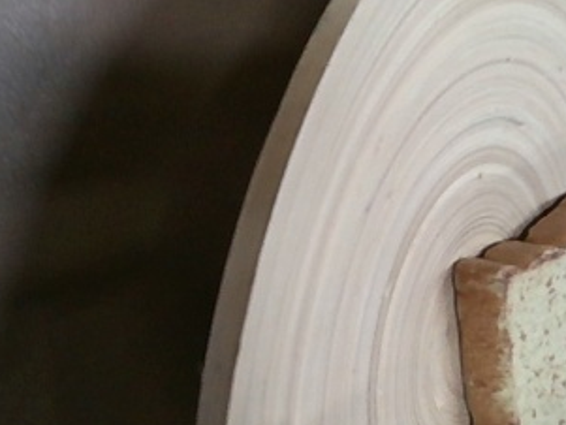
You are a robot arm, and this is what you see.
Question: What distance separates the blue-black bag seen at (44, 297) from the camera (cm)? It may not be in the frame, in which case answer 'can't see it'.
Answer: can't see it

